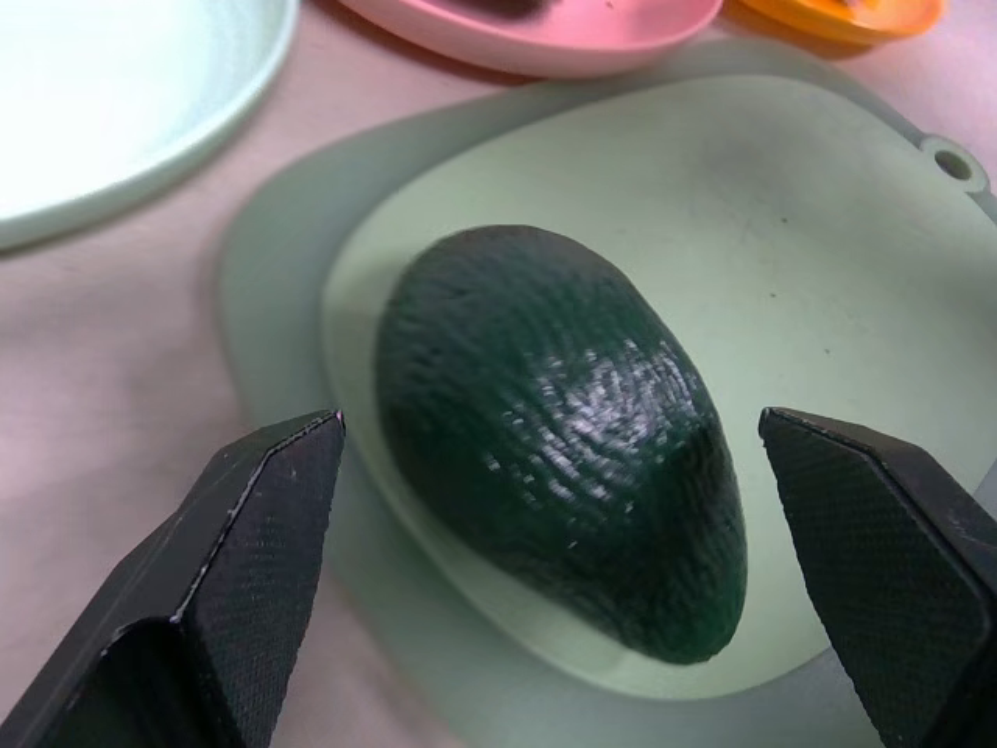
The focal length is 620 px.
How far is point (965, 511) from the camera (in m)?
0.065
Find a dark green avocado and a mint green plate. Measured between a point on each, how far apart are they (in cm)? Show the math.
Dark green avocado: at (549, 416), depth ≈ 10.0 cm
Mint green plate: at (812, 201), depth ≈ 23.7 cm
Gap across the image ≈ 13.6 cm
Depth gap = 23.7 − 10.0 = 13.7 cm
Distance = √(gap across the image² + depth gap²) = √(13.6² + 13.7²) = 19.3 cm
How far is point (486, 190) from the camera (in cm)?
18.1
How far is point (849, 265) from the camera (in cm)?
22.5
